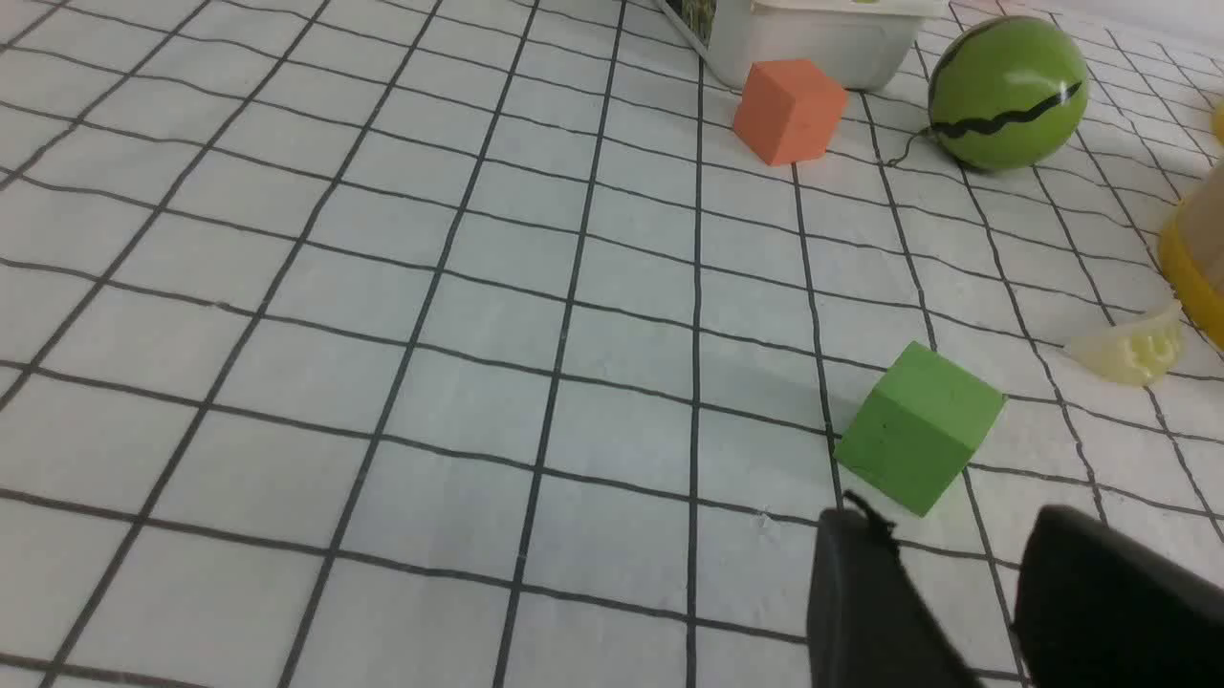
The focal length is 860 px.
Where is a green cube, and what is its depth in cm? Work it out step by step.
Position in the image: (928, 412)
Opposite edges: (878, 489), (959, 367)
Size in pixels = sqrt((959 - 878)^2 + (489 - 367)^2) = 146 px
Physical size ≈ 4.7 cm
Depth = focal length * physical size / size in pixels = 860 * 4.7 / 146 = 27.7 cm
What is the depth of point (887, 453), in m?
0.27
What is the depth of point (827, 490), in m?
0.27
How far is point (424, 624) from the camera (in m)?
0.21
